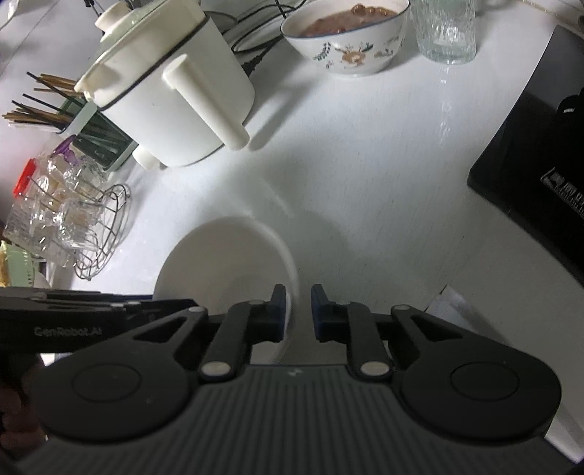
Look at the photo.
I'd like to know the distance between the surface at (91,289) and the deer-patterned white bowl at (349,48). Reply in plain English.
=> Straight-line distance, the surface at (91,289) to the deer-patterned white bowl at (349,48): 45.2 centimeters.
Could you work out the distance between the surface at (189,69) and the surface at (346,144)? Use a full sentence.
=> The segment joining the surface at (189,69) and the surface at (346,144) has a length of 15.2 centimeters.
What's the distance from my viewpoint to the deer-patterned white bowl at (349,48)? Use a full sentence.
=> The estimated depth of the deer-patterned white bowl at (349,48) from the camera is 21.7 centimeters.
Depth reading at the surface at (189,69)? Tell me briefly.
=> The depth of the surface at (189,69) is 17.7 centimeters.
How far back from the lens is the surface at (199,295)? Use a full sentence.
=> From the viewpoint of this photo, the surface at (199,295) is 17.9 centimeters away.
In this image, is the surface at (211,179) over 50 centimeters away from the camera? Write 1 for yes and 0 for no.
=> 0
